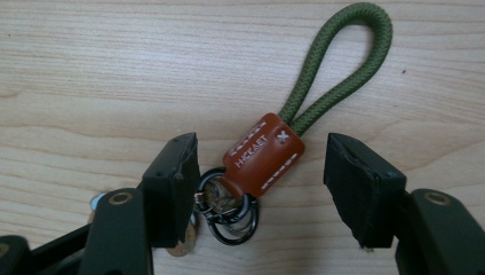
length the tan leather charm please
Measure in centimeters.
approximately 3.8 cm
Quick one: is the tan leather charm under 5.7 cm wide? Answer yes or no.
yes
